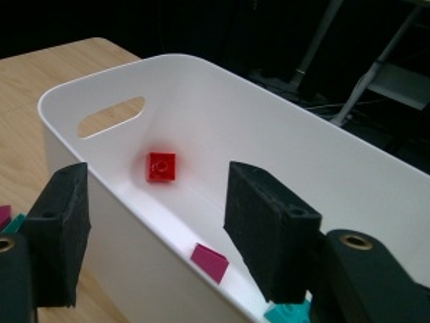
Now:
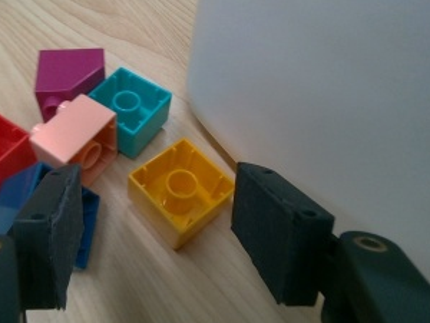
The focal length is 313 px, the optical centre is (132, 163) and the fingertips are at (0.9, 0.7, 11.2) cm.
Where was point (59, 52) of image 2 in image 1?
out of view
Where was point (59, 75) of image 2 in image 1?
out of view
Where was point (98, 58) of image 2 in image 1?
[7, 211]
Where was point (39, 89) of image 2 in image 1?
out of view
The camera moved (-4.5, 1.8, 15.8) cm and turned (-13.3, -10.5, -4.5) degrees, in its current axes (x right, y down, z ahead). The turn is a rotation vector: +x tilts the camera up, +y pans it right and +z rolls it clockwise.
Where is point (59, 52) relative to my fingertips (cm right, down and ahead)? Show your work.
In image 1: out of view, so can't triangulate
Depth ≈ 15.0 cm
Right of the camera = (x − centre x) × depth ÷ focal length = (59 − 132) × 15.0 ÷ 313 = -3.5 cm
Down from the camera = (y − centre y) × depth ÷ focal length = (52 − 163) × 15.0 ÷ 313 = -5.3 cm
From the fingertips = (right, down, depth) − fingertips = (-3.5, -5.3, 15.0) − (0.9, 0.7, 11.2) = (-4.4, -6.0, 3.8) cm
Between the fingers? no
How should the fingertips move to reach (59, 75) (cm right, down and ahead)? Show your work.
In image 1: out of view, so can't triangulate
Depth ≈ 14.1 cm
Right of the camera = (x − centre x) × depth ÷ focal length = (59 − 132) × 14.1 ÷ 313 = -3.3 cm
Down from the camera = (y − centre y) × depth ÷ focal length = (75 − 163) × 14.1 ÷ 313 = -4.0 cm
From the fingertips = (right, down, depth) − fingertips = (-3.3, -4.0, 14.1) − (0.9, 0.7, 11.2) = (-4.2, -4.7, 2.9) cm
Between the fingers? no
